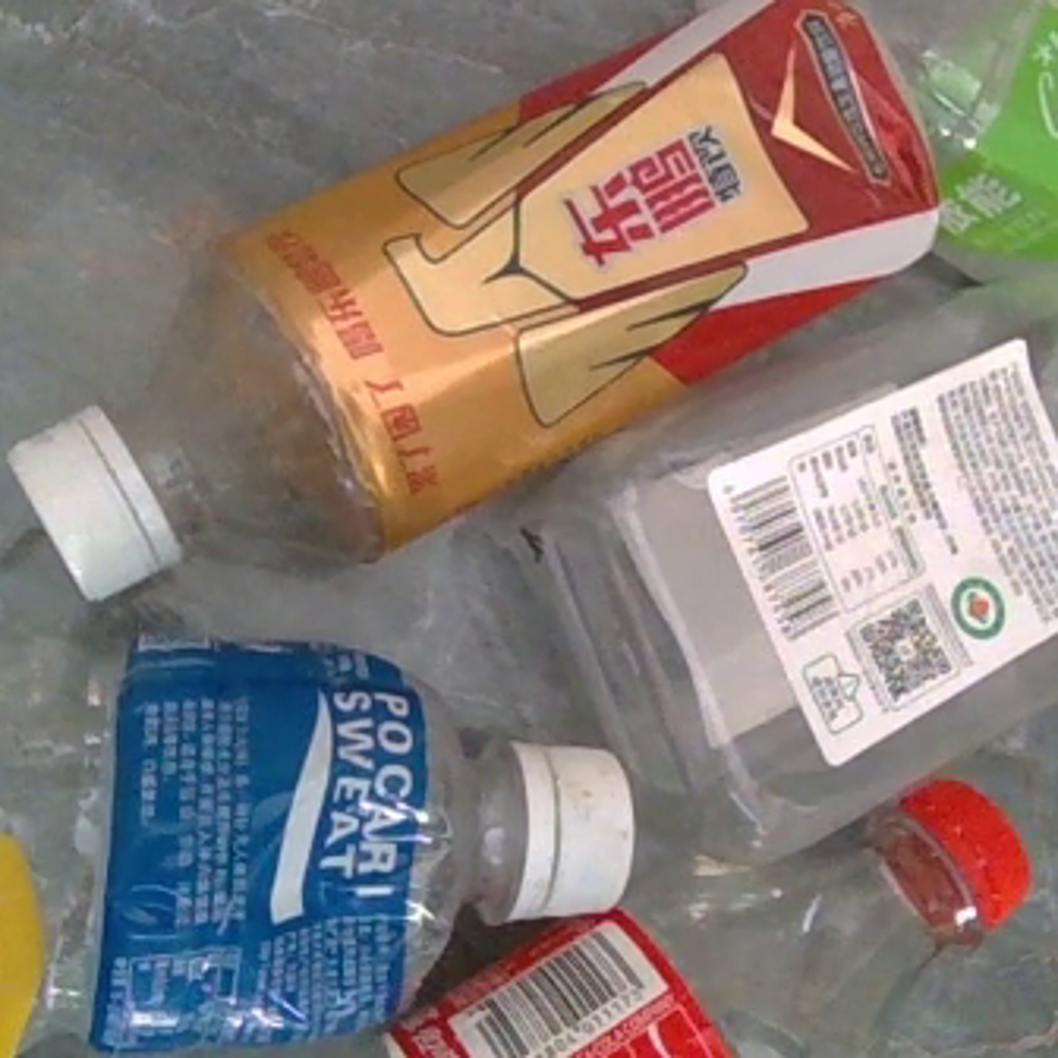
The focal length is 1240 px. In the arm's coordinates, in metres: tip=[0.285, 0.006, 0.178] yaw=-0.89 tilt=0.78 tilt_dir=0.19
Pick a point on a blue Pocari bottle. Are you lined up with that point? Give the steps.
Blue Pocari bottle: pixel (228, 845)
Spot straight below the gripper: (347, 771)
Gap right in the image ≈ -0.017 m
Gap up in the image ≈ -0.010 m
Image right, in the arm's axes = (cos(yaw), sin(yaw)) = (cos(-0.89), sin(-0.89)) = (0.629, -0.777)
Image up, in the arm's axes = (-sin(yaw), cos(yaw)) = (0.777, 0.629)
Move = gap right * image right + gap up * image up = -0.017 * (0.629, -0.777) + (-0.010) * (0.777, 0.629) = (-0.018, 0.007) m
New position = tip + move = (0.285, 0.006) + (-0.018, 0.007) = (0.267, 0.013) m
Distance to move = sqrt((-0.018)^2 + 0.007^2) = 0.019 m
Lined up (within 0.02 m)? 0.019 < 0.02, so yes
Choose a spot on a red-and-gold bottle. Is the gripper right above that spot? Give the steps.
Red-and-gold bottle: pixel (543, 262)
Spot straight below the gripper: (347, 771)
Gap right in the image ≈ 0.030 m
Gap up in the image ≈ 0.085 m
Image right, in the arm's axes = (cos(yaw), sin(yaw)) = (cos(-0.89), sin(-0.89)) = (0.629, -0.777)
Image up, in the arm's axes = (-sin(yaw), cos(yaw)) = (0.777, 0.629)
Move = gap right * image right + gap up * image up = 0.030 * (0.629, -0.777) + 0.085 * (0.777, 0.629) = (0.085, 0.030) m
New position = tip + move = (0.285, 0.006) + (0.085, 0.030) = (0.370, 0.036) m
Distance to move = sqrt(0.085^2 + 0.030^2) = 0.090 m
Lined up (within 0.02 m)? 0.090 >= 0.02, so no
